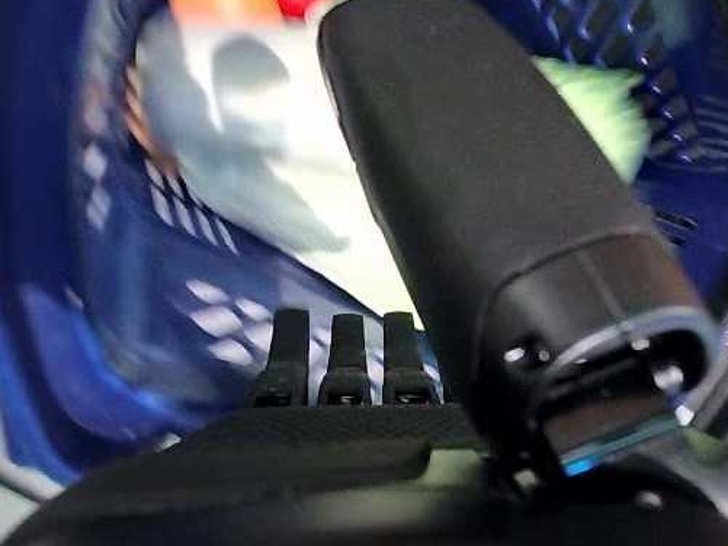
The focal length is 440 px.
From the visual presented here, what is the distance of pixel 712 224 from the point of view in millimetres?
337

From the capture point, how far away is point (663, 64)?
261 mm

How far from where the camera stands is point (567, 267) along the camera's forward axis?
5.1cm

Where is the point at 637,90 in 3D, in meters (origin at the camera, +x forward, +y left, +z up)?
(0.291, -0.184, 0.123)

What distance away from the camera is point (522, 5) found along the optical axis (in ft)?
0.906

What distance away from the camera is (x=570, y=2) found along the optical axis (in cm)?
25.6

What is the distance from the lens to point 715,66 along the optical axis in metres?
0.242

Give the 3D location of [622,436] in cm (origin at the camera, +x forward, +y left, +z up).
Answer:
(5.2, -3.2, -2.0)

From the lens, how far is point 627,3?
237 mm

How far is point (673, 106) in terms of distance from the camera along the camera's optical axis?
0.940 feet

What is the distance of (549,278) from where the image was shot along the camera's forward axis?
51mm

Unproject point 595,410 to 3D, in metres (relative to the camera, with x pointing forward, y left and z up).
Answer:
(0.054, -0.029, -0.017)
